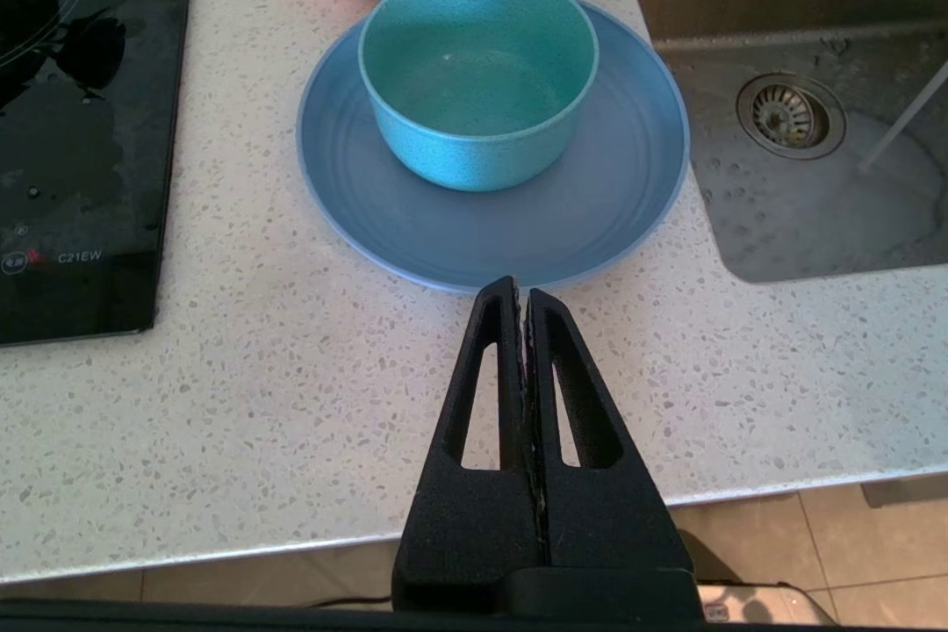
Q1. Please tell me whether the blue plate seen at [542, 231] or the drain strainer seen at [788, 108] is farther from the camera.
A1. drain strainer

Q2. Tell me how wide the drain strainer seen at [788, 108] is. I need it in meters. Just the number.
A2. 0.065

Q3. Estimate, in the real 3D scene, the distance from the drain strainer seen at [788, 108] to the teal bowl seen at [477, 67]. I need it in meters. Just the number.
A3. 0.192

